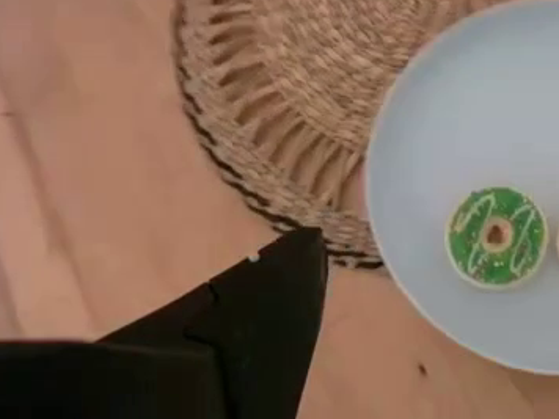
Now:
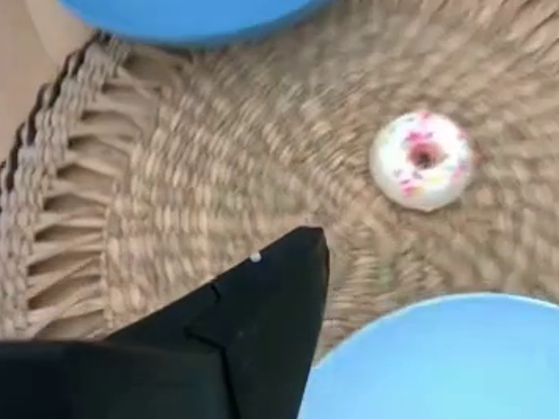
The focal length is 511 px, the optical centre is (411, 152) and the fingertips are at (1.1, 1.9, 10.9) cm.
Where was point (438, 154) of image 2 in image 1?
out of view
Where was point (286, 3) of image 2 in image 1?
out of view
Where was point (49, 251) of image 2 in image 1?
[220, 29]
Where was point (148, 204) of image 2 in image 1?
out of view
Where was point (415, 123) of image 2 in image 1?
out of view
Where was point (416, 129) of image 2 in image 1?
out of view
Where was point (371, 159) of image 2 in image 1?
out of view
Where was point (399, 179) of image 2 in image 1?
out of view
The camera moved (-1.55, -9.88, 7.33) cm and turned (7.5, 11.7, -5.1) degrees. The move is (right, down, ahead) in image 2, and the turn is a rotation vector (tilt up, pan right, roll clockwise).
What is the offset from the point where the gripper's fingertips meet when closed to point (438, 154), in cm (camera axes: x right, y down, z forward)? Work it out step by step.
Same point in image 1: out of view, so can't triangulate
Depth ≈ 23.9 cm
Right of the camera = (x − centre x) × depth ÷ focal length = (438 − 411) × 23.9 ÷ 511 = 1.3 cm
Down from the camera = (y − centre y) × depth ÷ focal length = (154 − 152) × 23.9 ÷ 511 = 0.1 cm
Offset = (right, down, depth) − fingertips = (1.3, 0.1, 23.9) − (1.1, 1.9, 10.9) = (0.2, -1.8, 13.0) cm
Would the fingertips close on that exact spot? no
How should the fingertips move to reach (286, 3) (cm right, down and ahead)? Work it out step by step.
Same point in image 1: out of view, so can't triangulate
Depth ≈ 27.3 cm
Right of the camera = (x − centre x) × depth ÷ focal length = (286 − 411) × 27.3 ÷ 511 = -6.7 cm
Down from the camera = (y − centre y) × depth ÷ focal length = (3 − 152) × 27.3 ÷ 511 = -8.0 cm
Offset = (right, down, depth) − fingertips = (-6.7, -8.0, 27.3) − (1.1, 1.9, 10.9) = (-7.8, -9.9, 16.4) cm
Would the fingertips close on that exact spot? no
